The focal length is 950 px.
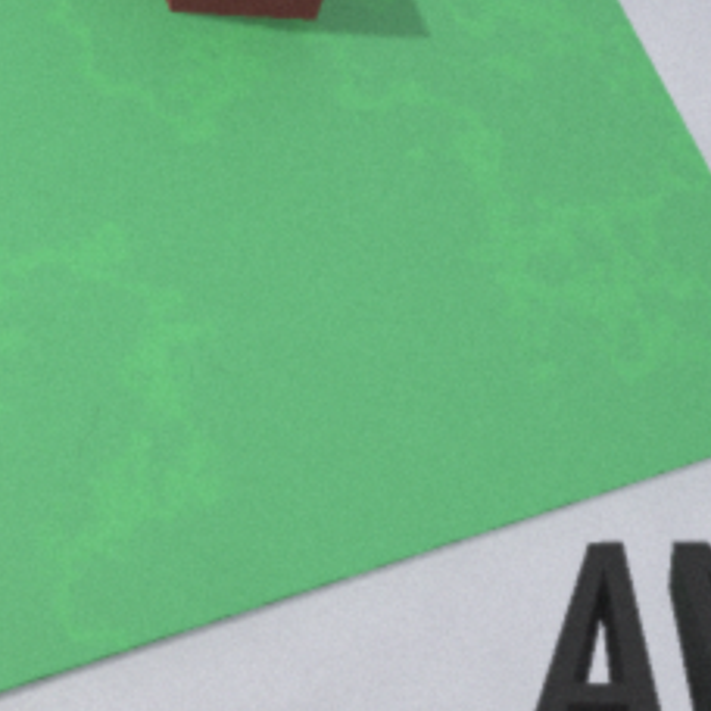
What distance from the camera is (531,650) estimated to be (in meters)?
0.20

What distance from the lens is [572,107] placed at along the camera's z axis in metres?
0.29

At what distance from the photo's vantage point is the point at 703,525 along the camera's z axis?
0.774ft

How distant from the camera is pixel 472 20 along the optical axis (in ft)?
0.98

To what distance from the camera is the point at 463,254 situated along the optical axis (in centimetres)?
25.2

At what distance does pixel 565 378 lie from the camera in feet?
0.79

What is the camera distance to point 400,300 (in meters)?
0.24
